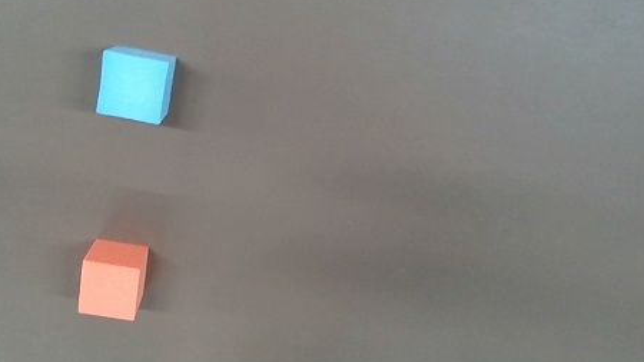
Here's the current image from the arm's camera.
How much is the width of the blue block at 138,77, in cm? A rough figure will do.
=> Close to 6 cm.
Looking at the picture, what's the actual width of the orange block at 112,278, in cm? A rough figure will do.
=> About 7 cm.
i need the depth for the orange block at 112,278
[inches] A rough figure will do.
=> Roughly 23 in.
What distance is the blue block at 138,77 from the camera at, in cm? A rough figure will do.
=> It's 51 cm away.
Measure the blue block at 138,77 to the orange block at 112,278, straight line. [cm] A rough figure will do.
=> It's about 21 cm.
